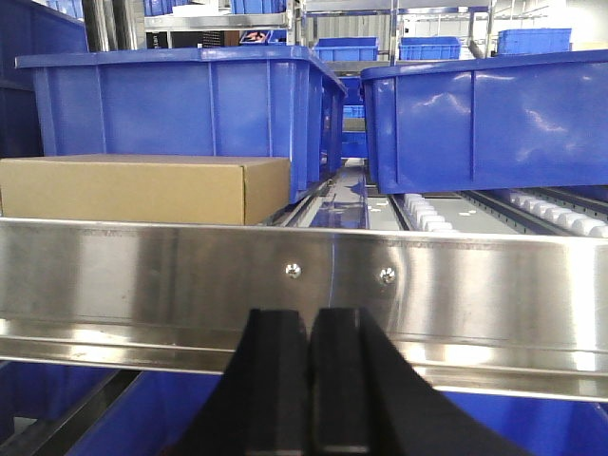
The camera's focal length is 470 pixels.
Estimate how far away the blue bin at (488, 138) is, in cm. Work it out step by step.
True size ≈ 16.4 cm
Edges: (484, 59), (492, 187)
Size in pixels = √((492 − 484)² + (187 − 59)²) = 128 px
Distance from the camera = focal length × true size / size in pixels = 470 × 16.4 / 128 = 60.2 cm
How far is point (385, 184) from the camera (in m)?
0.636
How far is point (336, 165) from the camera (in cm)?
91.6
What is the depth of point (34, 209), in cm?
40.7
